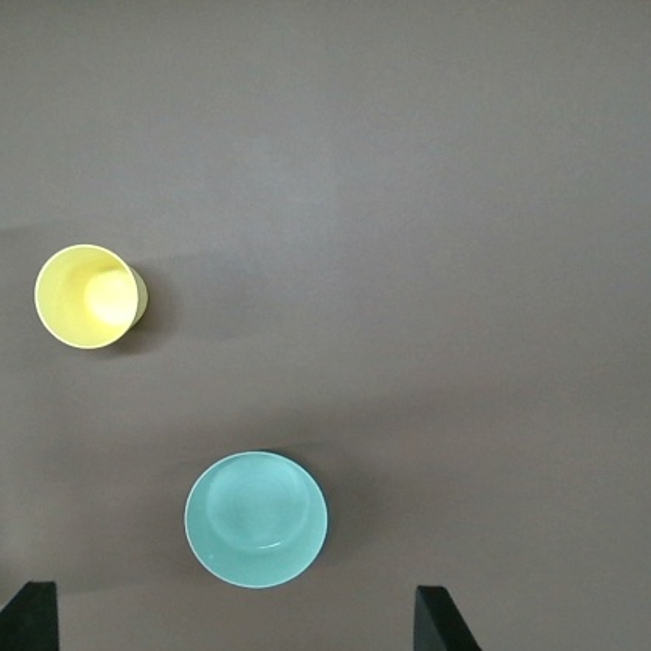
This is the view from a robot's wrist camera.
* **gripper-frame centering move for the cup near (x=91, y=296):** Left 0.151 m, then up 0.091 m.
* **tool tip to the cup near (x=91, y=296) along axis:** 0.366 m.
